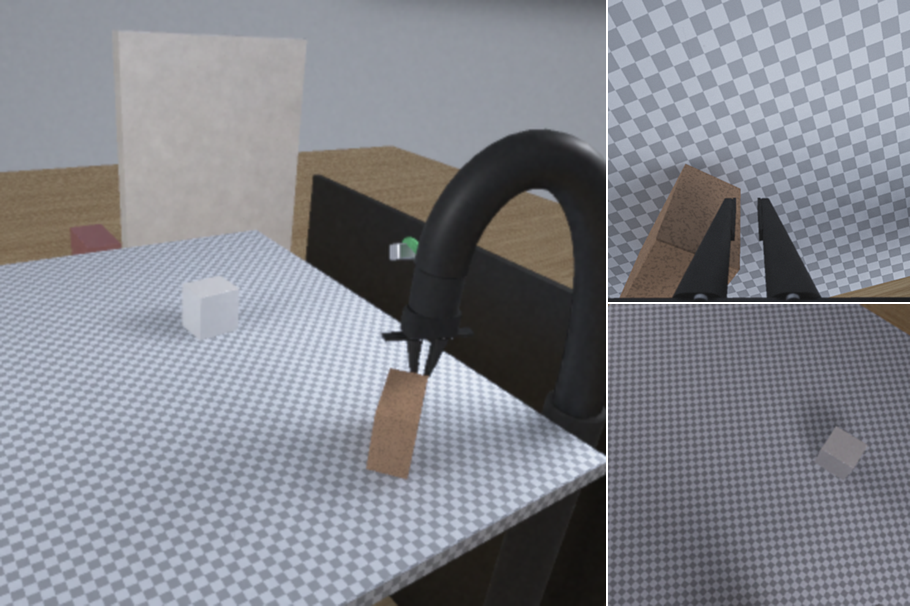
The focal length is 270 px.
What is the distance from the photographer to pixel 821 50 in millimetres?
197

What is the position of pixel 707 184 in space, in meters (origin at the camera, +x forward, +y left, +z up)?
(0.221, 0.043, -0.028)

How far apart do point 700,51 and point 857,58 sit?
0.12 m

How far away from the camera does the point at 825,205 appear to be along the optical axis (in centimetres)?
26.0

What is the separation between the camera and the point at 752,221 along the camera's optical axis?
0.26 meters

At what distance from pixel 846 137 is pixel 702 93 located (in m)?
0.12

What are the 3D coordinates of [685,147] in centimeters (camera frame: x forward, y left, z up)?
(22.4, 6.3, 0.3)

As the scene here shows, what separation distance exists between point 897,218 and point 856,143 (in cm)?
10.0

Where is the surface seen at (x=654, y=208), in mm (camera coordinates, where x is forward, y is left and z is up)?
(249, 100, -54)

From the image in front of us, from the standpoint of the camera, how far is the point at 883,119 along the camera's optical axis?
224 millimetres

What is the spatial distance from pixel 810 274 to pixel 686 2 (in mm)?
288

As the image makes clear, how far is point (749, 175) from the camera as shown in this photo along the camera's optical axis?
24.0 cm

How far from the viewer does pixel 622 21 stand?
0.592ft

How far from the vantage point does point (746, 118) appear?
0.22 m

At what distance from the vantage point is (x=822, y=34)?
19.3 centimetres

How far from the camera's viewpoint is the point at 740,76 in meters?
0.20
